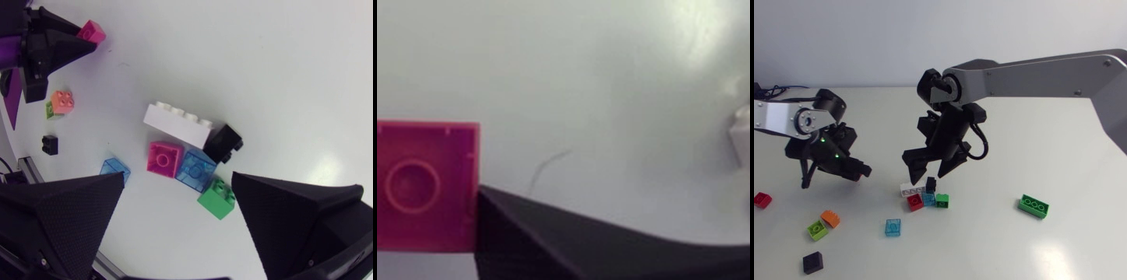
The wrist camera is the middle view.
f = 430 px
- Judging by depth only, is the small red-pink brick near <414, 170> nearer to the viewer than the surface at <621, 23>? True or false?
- True.
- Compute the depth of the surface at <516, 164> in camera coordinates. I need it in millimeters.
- Around 153 millimeters.
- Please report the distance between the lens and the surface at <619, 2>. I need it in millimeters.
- Around 165 millimeters.
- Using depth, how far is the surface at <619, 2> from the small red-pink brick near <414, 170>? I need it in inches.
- Around 4.3 inches.
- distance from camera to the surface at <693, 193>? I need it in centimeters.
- Around 17.5 centimeters.
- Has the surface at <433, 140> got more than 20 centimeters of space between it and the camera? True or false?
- False.
